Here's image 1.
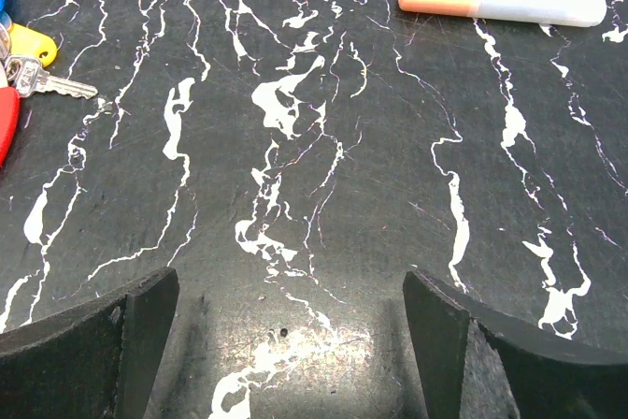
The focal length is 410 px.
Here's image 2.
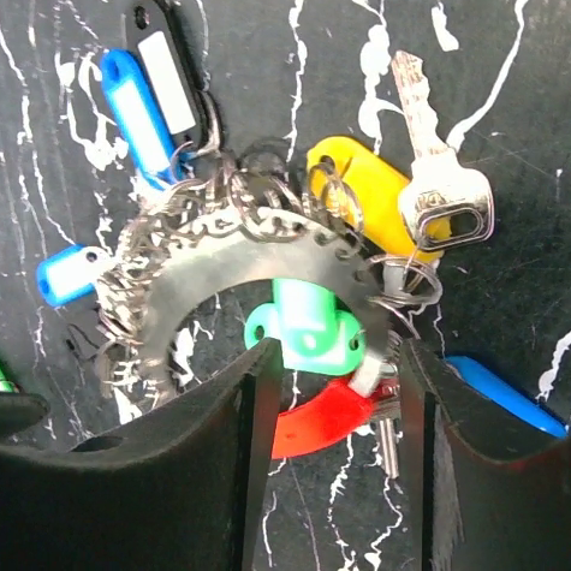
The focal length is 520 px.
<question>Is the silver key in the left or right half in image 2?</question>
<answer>right</answer>
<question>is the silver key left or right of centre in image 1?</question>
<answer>left</answer>
